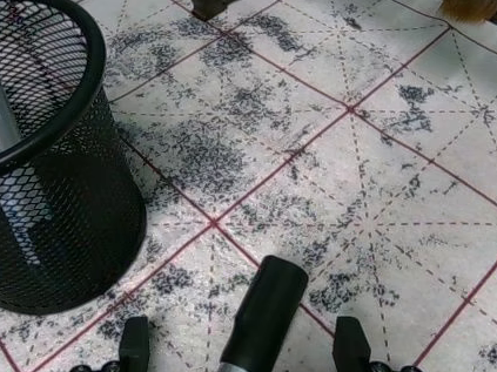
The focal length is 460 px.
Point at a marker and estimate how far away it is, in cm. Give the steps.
Pixel: (263, 319)
Edges: (229, 340), (276, 358)
Apparent size = sqrt((276 - 229)**2 + (358 - 340)**2) = 50 px
Real size ~ 1.8 cm
Distance = focal length * real size / apparent size = 460 * 1.8 / 50 = 16.6 cm
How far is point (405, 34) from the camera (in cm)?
28.0
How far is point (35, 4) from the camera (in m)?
0.161
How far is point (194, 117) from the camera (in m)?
0.249
